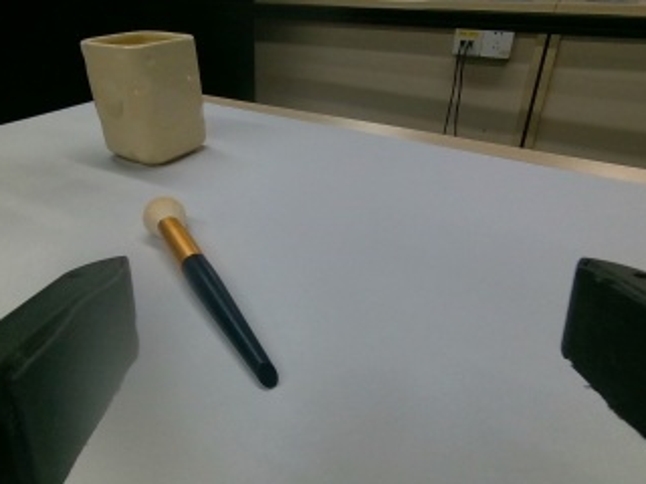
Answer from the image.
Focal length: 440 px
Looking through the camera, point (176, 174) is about 0.398 m away.
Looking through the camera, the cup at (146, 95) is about 0.376 m away.
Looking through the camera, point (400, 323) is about 0.232 m away.
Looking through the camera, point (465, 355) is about 0.213 m away.
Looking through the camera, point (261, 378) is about 0.195 m away.
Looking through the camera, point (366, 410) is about 0.186 m away.
